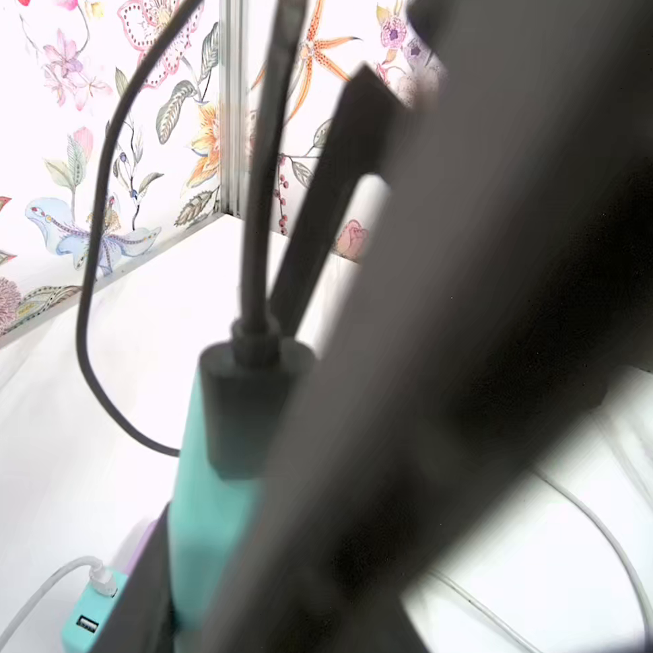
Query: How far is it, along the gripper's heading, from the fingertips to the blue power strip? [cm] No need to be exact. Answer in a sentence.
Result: The gripper's remaining advance to be level with the blue power strip is 9 cm.
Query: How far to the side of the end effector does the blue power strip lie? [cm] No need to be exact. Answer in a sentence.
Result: The arm's lateral step to align the jaws with the blue power strip is 10 cm to the left.
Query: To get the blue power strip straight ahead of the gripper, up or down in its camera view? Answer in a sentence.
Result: To aim directly at the blue power strip, the end effector must shift, in its own camera frame, down.
